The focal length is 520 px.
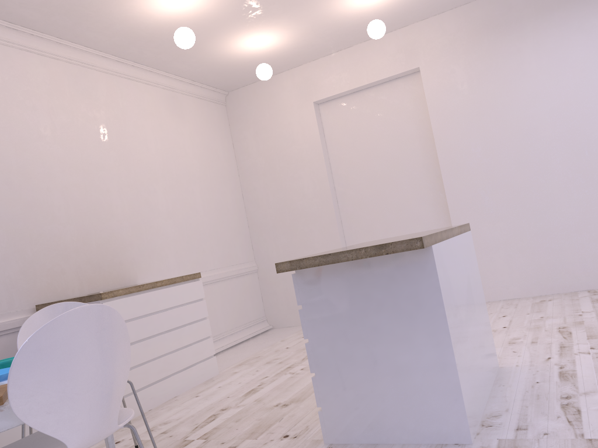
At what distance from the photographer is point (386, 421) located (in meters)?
2.20

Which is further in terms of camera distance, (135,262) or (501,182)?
(501,182)

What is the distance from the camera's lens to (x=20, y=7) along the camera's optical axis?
3.67 metres

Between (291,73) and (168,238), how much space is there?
2.42 m

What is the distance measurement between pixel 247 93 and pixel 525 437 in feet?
16.8

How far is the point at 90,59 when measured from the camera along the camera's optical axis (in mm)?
4553

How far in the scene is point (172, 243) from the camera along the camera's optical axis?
507 cm

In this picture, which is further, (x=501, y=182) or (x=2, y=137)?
(x=501, y=182)

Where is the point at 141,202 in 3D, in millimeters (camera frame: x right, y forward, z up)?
(-1457, 4796, 197)

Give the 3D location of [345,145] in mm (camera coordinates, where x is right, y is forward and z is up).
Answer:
(527, 5875, 891)

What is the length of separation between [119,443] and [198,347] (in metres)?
1.20

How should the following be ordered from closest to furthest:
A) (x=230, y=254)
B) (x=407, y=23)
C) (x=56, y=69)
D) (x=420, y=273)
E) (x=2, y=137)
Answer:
(x=420, y=273) → (x=2, y=137) → (x=56, y=69) → (x=407, y=23) → (x=230, y=254)

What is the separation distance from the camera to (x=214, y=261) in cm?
560

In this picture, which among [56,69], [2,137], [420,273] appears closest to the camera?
[420,273]

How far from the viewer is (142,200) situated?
4816 millimetres

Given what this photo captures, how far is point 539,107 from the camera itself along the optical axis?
15.9 feet

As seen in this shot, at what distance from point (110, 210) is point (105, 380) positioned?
3.11 m

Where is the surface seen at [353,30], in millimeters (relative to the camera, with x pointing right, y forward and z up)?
(544, 5219, 1951)

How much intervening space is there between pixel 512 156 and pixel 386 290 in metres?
3.40

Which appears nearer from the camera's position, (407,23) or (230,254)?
(407,23)

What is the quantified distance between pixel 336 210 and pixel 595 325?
118 inches

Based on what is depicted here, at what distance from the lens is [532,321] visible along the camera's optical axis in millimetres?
3950

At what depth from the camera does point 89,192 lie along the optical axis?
169 inches
